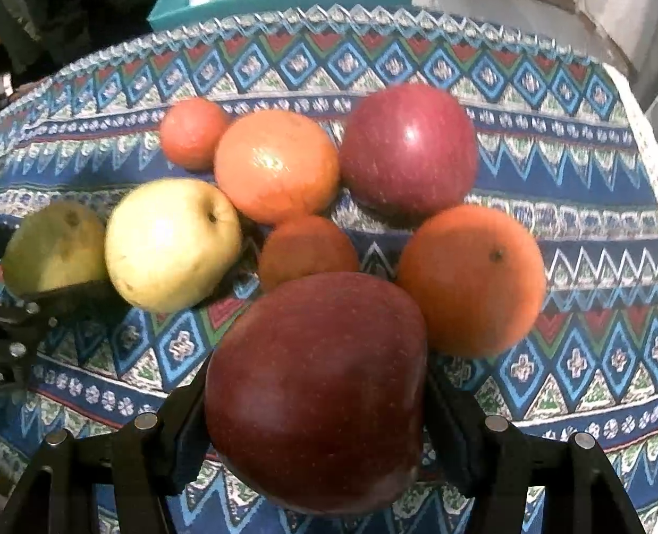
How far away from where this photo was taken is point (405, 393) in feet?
0.246

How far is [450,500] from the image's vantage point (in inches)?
4.62

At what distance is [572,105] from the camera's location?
0.180 metres

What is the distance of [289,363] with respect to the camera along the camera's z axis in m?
0.070

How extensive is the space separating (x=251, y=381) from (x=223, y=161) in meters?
0.108

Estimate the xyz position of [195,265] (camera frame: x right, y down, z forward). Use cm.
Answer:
(-5.4, -0.1, 12.4)

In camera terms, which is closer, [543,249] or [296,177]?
[296,177]

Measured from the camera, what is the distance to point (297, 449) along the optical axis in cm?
6.6

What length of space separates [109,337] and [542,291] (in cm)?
22.5

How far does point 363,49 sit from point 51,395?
1.068ft

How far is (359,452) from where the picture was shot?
6.6 centimetres

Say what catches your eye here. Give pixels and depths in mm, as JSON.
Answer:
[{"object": "small tangerine", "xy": [191, 130], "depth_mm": 162}, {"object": "dark red apple", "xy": [315, 387], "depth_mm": 68}]

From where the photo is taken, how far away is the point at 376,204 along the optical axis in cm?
14.2

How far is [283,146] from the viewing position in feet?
0.446

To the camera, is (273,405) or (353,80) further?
(353,80)

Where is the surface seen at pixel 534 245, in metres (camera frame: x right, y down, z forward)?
(0.084, -0.009, 0.115)

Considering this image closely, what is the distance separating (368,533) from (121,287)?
0.512 feet
